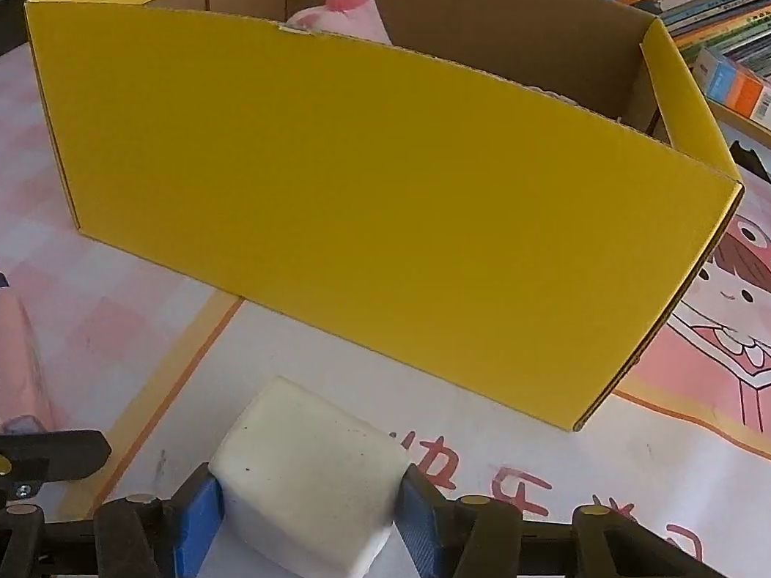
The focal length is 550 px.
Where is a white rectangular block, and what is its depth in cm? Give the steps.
Pixel: (313, 481)
Edges: (223, 439), (390, 531)
Size in pixels = √((390 − 223)² + (531 − 439)²) = 191 px
True size ≈ 4.9 cm
Depth = focal length × true size ÷ size in pixels = 550 × 4.9 ÷ 191 = 14.1 cm
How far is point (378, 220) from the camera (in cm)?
16.1
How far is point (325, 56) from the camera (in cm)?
12.7
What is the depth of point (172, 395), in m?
0.194
